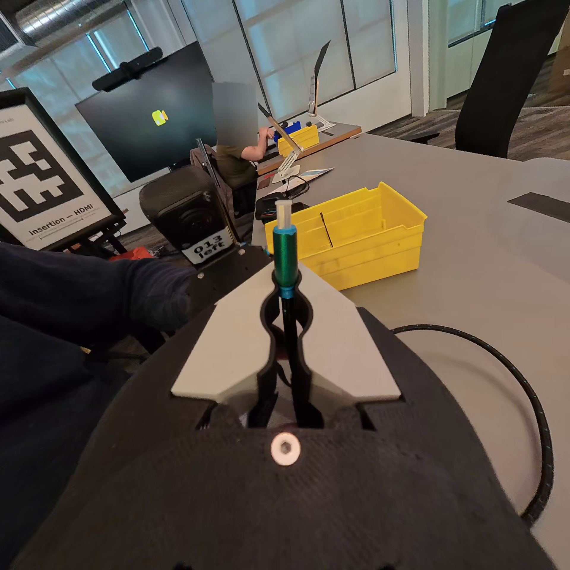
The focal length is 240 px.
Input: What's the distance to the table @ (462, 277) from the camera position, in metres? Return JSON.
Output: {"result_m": 0.380}
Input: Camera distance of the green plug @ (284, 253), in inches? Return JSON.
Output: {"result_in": 4.1}
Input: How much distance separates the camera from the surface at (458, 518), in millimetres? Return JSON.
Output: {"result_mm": 41}
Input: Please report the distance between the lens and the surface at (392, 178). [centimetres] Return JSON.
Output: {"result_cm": 80.0}
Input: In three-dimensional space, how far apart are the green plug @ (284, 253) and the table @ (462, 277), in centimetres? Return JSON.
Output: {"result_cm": 39.5}
